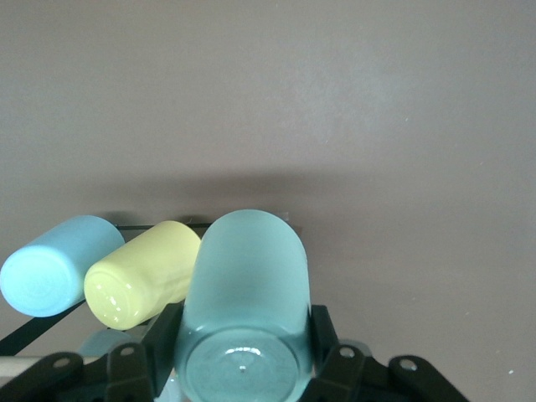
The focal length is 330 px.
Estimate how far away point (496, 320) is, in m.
0.39
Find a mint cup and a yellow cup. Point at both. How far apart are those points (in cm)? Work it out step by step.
Mint cup: pixel (243, 349), depth: about 11.5 cm
Yellow cup: pixel (146, 275), depth: about 24.3 cm
Difference in the image plane: about 8.4 cm
Depth difference = 24.3 - 11.5 = 12.8 cm
Total distance = sqrt(difference in the image plane^2 + depth difference^2) = sqrt(8.4^2 + 12.8^2) = 15.3 cm
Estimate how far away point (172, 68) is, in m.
0.36
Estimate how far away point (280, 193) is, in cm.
37.7
